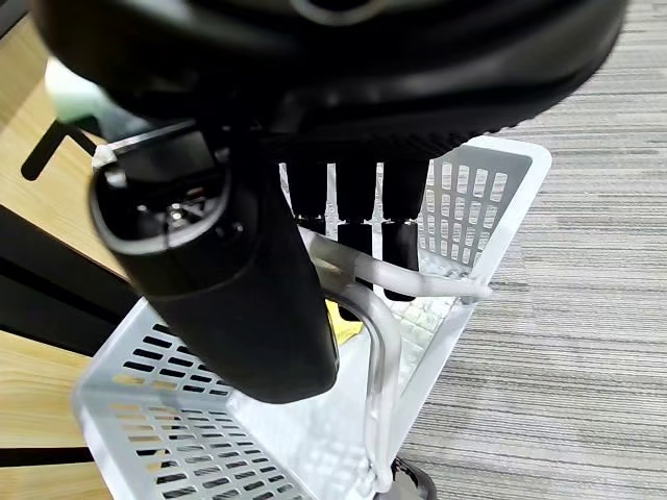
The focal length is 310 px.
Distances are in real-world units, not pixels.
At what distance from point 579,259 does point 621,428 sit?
0.30 m

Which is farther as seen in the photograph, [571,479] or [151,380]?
[571,479]

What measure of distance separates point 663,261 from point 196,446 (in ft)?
2.75

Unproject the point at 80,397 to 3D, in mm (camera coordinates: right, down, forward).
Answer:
(-218, 119, 270)

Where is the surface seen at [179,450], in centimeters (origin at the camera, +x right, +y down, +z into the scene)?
(-13.0, 16.1, 26.6)

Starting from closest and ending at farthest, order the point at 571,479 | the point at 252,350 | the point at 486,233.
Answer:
the point at 252,350
the point at 486,233
the point at 571,479

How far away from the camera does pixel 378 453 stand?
0.16m

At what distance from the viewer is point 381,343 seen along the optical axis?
111mm

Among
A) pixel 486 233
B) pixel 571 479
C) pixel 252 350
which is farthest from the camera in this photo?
pixel 571 479

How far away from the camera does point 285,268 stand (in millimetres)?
65

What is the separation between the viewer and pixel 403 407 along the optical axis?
0.20 m

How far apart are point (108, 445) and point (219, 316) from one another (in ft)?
0.85

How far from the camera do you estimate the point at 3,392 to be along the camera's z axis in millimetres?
295

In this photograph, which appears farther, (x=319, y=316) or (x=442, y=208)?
(x=442, y=208)

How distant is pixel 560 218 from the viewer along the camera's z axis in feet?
2.23

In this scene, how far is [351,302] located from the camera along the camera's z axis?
10.0cm

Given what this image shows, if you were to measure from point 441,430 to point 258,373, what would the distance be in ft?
1.84

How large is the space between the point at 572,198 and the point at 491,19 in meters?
0.84

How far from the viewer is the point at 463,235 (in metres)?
0.35

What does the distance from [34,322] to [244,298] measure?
1.279 ft

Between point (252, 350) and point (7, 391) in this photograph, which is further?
point (7, 391)

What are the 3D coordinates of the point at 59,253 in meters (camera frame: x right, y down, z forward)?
(-0.297, -0.007, 0.341)

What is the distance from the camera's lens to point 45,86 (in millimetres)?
320
